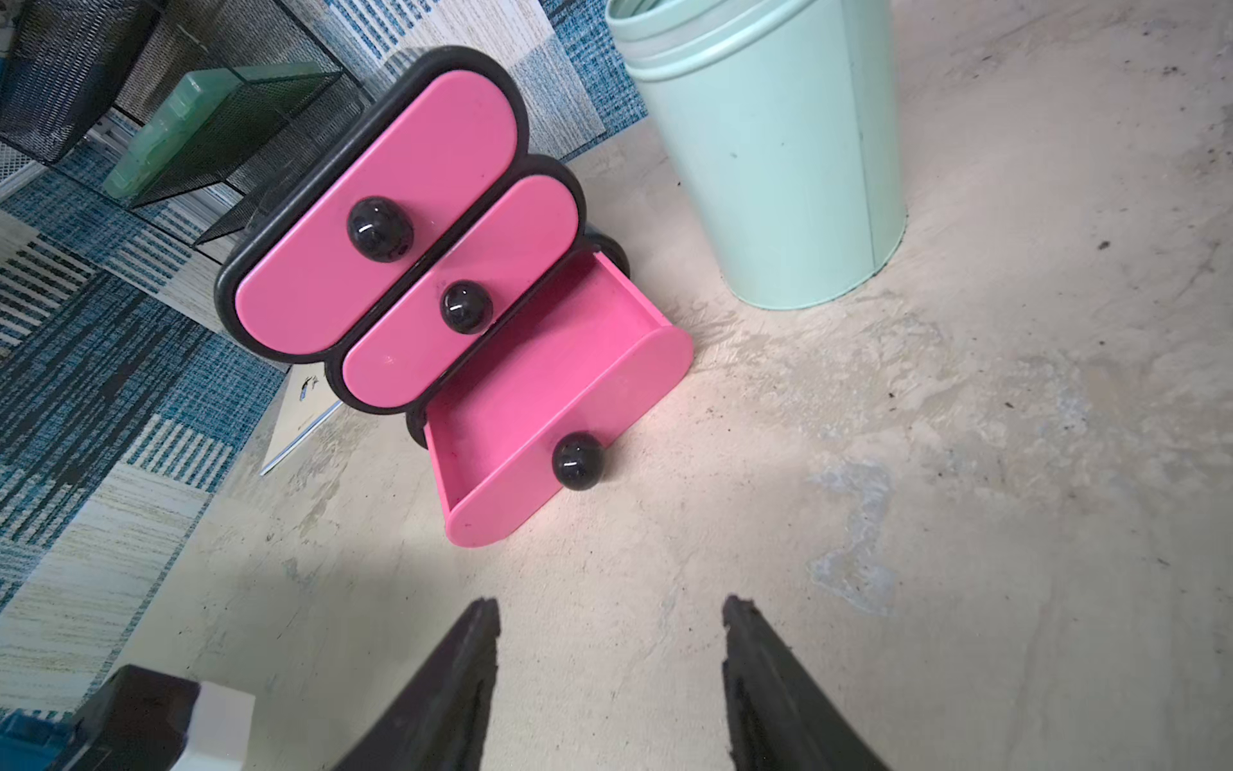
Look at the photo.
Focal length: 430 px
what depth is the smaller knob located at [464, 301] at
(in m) 0.254 metres.
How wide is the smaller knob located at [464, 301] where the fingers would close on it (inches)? 1.1 inches
